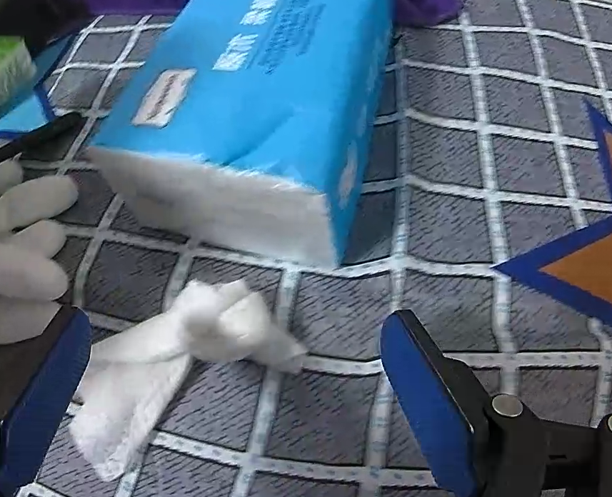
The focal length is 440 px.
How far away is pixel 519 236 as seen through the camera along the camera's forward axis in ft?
0.543

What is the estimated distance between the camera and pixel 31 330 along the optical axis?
161 mm

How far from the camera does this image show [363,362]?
0.491ft

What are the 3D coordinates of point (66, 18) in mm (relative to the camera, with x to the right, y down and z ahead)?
(-180, -175, 267)

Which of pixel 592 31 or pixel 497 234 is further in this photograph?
pixel 592 31

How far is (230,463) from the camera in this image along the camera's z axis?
0.136 meters

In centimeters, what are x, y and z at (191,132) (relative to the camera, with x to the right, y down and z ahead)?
(-3.6, -3.7, 13.3)

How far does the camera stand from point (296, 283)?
0.544 ft

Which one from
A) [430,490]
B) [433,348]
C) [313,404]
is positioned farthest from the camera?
[313,404]

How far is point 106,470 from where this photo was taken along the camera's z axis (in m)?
0.137

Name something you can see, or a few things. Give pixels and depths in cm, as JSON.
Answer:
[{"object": "crumpled white tissue", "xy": [183, 347], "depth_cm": 14.6}]

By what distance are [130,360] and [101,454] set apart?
1.56 inches

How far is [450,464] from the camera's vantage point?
2.97 inches

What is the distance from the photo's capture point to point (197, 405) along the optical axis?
0.149 meters

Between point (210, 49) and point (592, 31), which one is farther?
point (592, 31)

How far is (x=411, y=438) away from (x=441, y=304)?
5.0 cm

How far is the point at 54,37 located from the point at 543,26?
0.345 m

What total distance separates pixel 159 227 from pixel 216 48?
78 millimetres
